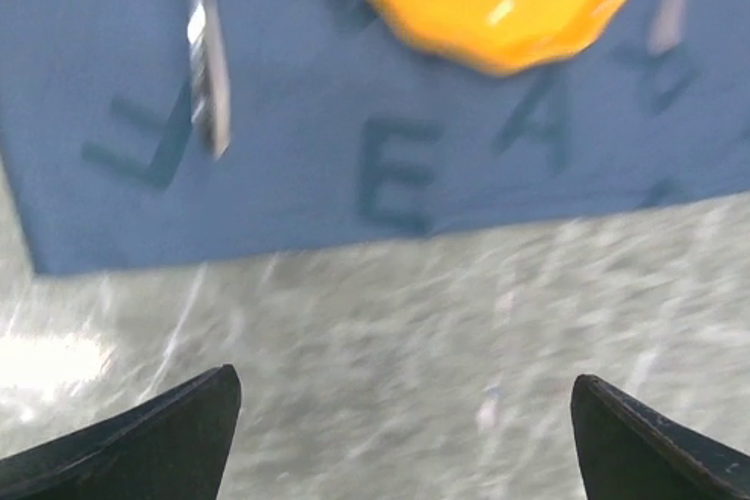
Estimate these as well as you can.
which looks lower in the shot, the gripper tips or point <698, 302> the gripper tips
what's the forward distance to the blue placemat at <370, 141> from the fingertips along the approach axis 7 in
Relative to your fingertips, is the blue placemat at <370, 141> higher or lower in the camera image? higher
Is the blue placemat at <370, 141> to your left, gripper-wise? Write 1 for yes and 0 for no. 1
